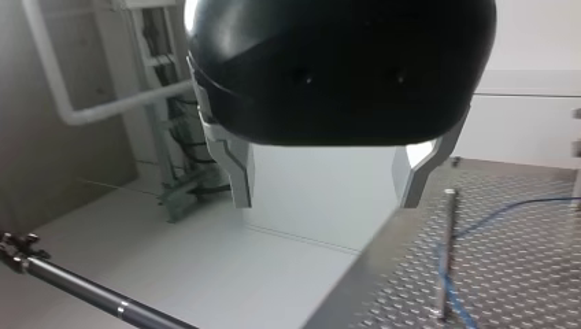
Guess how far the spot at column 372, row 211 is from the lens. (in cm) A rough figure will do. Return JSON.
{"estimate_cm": 162}
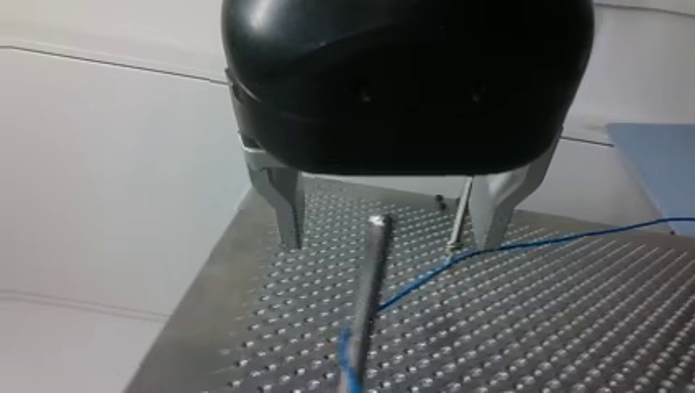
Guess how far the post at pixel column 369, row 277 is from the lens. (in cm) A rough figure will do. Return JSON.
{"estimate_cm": 23}
